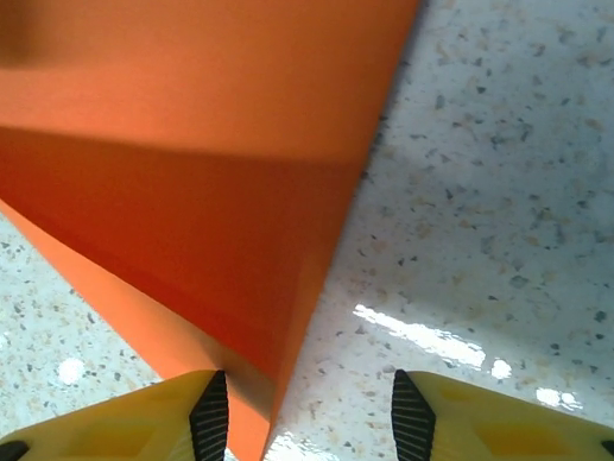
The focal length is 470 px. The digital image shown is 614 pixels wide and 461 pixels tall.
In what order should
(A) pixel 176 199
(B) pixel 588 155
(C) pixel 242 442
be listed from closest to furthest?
(B) pixel 588 155, (A) pixel 176 199, (C) pixel 242 442

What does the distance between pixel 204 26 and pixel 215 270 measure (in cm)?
6.1

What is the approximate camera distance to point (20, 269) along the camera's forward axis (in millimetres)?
172

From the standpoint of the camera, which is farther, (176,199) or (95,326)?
(95,326)

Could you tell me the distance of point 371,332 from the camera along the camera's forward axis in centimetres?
12.3

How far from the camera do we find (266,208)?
0.12 m

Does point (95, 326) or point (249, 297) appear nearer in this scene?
point (249, 297)

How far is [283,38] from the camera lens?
4.14 inches

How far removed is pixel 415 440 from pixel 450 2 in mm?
87

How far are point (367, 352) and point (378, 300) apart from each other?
0.61 inches

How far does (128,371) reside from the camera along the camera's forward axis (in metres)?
0.16

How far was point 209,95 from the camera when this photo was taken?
0.369ft

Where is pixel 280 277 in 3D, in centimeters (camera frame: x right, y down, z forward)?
(-0.7, 1.2, 12.4)

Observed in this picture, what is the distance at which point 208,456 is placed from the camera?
0.08 meters

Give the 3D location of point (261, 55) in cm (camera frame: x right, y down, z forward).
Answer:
(-1.1, -4.1, 10.7)

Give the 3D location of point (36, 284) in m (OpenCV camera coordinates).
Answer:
(-0.101, 0.020, 0.171)

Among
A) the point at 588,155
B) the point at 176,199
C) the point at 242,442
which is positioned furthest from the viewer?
the point at 242,442

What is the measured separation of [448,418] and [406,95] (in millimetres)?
70

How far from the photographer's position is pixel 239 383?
0.14 meters

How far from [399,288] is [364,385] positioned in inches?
1.21

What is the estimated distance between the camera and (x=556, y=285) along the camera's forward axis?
103 mm

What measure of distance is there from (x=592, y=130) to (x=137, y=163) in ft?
0.35
